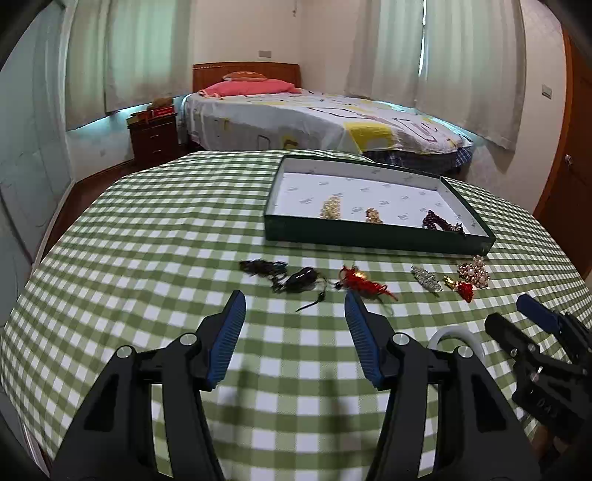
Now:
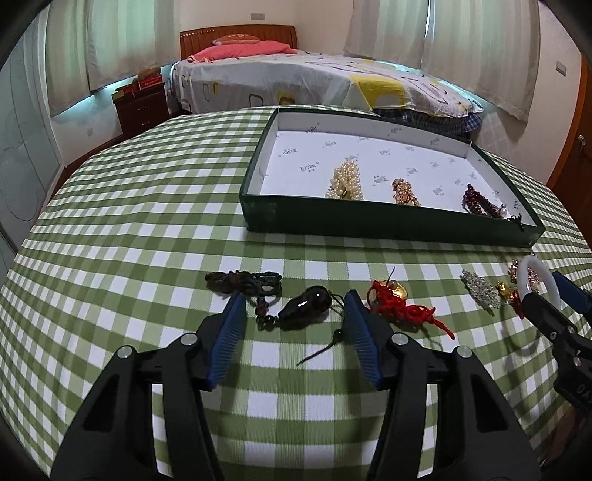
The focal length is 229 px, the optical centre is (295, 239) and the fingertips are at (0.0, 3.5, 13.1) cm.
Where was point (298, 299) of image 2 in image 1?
[297, 274]
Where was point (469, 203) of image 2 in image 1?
[427, 224]
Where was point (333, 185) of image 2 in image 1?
[322, 213]
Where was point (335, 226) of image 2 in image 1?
[322, 237]
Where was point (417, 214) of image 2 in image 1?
[381, 229]
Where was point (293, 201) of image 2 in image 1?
[297, 220]
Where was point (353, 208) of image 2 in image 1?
[336, 225]
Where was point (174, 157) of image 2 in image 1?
[204, 187]
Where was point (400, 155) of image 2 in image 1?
[378, 191]
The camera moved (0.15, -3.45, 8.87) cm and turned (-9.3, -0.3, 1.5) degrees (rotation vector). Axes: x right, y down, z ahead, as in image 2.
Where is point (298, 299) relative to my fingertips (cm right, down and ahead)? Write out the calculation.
Same point in image 1: (297, 274)
Lens distortion: small
With the camera's turn undone = (297, 274) rotated by (9.3, 0.3, -1.5) degrees = (299, 236)
Parallax in y = 236 - 299 = -63 px
Pixels from centre = 236 - 239 = -3 px
Depth = (focal length * move down - pixels from centre * move ahead) / parallax = (229 * (-3.45) - (-3) * 8.87) / (-63) = (-790.05 - (-26.61)) / (-63) = -763.44 / (-63) = 12.1 cm
Right of the camera = (x - centre x) * depth / focal length = (298 - 295) * 12.1 / 229 = 0.2 cm
Down from the camera = (y - centre y) * depth / focal length = (299 - 239) * 12.1 / 229 = 3.2 cm
From the fingertips = (right, down, depth) - fingertips = (0.2, 3.2, 12.1) - (0.0, 3.5, 13.1) = (0.2, -0.3, -1.0) cm
Is that point where the fingertips would close? yes
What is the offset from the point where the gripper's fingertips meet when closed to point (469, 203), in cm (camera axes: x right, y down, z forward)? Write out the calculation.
Same point in image 1: (427, 224)
Lens distortion: too large to triangulate
Depth by eye ≈ 19.2 cm
Right of the camera ≈ 18.8 cm
Down from the camera ≈ -3.9 cm
From the fingertips = (right, down, depth) - fingertips = (18.8, -3.9, 19.2) - (0.0, 3.5, 13.1) = (18.8, -7.4, 6.1) cm
Is that point where the fingertips would close? no
